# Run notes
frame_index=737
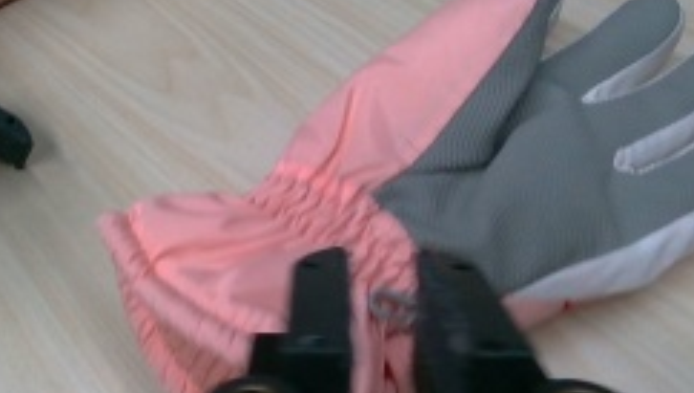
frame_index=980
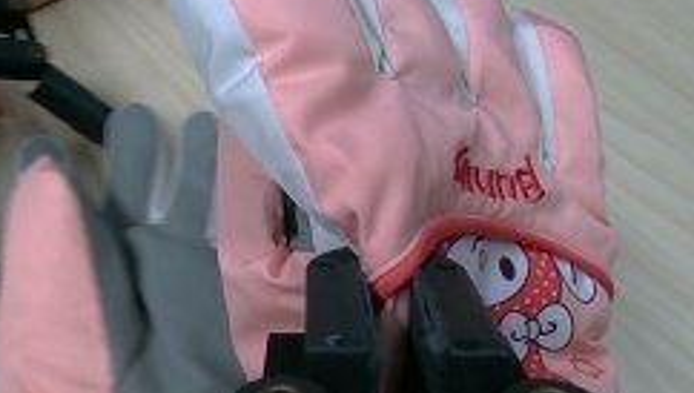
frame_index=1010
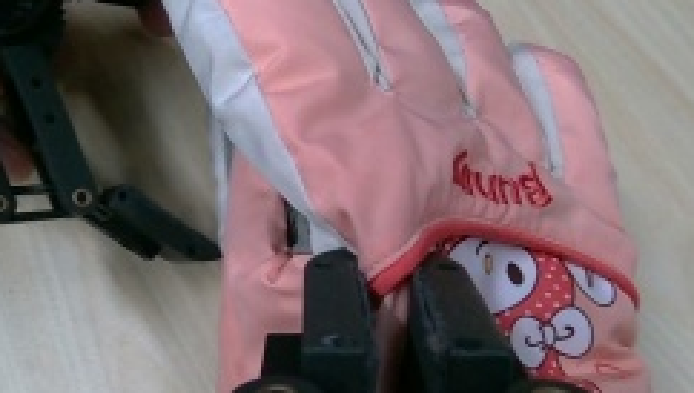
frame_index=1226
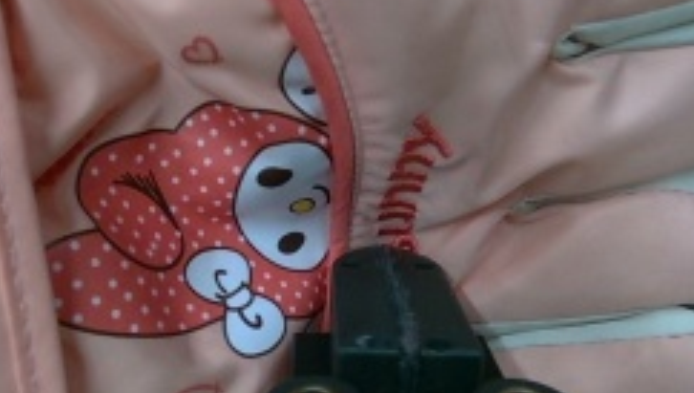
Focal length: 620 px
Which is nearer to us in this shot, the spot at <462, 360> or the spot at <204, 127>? The spot at <462, 360>
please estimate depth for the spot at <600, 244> ~0.097 m
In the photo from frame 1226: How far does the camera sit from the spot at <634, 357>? ~0.097 m
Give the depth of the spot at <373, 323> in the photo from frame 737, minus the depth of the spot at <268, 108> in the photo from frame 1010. 0.034 m
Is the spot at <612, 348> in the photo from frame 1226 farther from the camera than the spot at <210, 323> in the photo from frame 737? No
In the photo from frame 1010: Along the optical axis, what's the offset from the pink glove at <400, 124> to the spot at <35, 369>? ~0.094 m
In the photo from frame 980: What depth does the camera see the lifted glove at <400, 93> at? ~0.115 m
